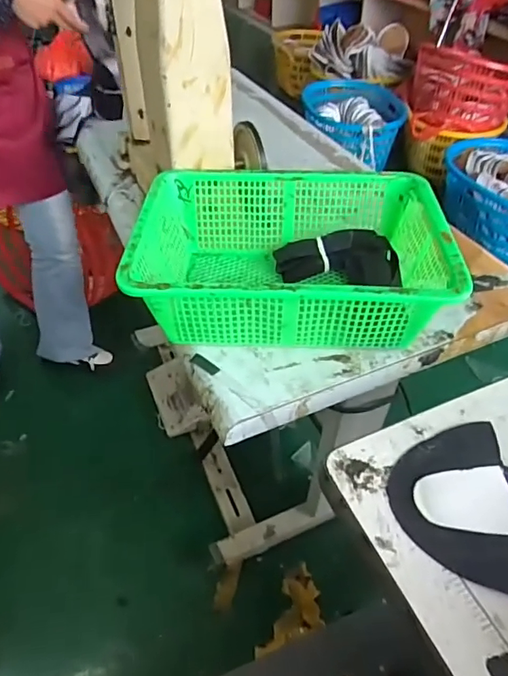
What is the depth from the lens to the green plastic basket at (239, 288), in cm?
68.0
